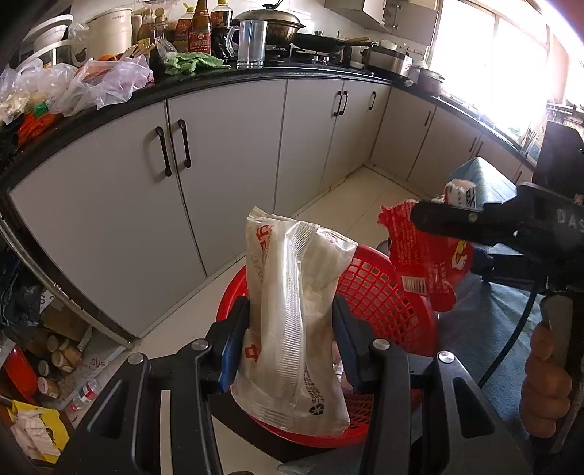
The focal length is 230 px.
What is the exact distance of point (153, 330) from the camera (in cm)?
71.2

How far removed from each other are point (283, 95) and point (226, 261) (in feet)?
2.179

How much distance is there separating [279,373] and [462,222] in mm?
113

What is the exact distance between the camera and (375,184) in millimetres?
1539

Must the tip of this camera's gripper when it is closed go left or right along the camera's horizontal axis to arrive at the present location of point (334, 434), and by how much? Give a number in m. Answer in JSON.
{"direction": "right", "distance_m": 0.019}

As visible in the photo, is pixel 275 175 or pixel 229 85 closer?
pixel 229 85

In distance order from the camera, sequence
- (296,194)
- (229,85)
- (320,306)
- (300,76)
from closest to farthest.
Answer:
1. (320,306)
2. (229,85)
3. (300,76)
4. (296,194)

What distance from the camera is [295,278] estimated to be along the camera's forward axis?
10.6cm

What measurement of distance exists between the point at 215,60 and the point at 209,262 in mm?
686

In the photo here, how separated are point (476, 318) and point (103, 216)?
62.0cm

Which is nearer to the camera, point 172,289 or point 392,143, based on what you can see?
point 172,289

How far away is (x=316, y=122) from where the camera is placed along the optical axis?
819mm

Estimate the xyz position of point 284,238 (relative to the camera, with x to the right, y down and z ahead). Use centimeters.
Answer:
(-0.3, -0.2, 11.3)

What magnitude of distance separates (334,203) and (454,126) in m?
1.028

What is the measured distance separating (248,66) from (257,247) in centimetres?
61.3

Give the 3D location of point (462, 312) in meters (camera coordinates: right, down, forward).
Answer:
(0.148, 0.060, 0.146)

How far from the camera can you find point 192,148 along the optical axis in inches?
18.77

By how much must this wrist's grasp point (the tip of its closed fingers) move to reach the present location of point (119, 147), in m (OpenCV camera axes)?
(-0.338, -0.224, 0.189)

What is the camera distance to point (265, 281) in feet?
0.333

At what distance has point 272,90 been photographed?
548mm

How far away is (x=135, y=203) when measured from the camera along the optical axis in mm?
426

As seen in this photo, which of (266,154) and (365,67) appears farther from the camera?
(365,67)

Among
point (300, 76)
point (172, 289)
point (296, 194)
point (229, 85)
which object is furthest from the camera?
point (296, 194)

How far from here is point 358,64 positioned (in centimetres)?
119.0

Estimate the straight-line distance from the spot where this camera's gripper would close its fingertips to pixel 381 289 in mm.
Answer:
157

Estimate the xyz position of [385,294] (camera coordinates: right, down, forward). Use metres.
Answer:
(0.110, 0.059, 0.241)

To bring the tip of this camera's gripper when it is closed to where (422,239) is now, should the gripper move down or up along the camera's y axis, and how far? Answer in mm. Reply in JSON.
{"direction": "up", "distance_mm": 37}
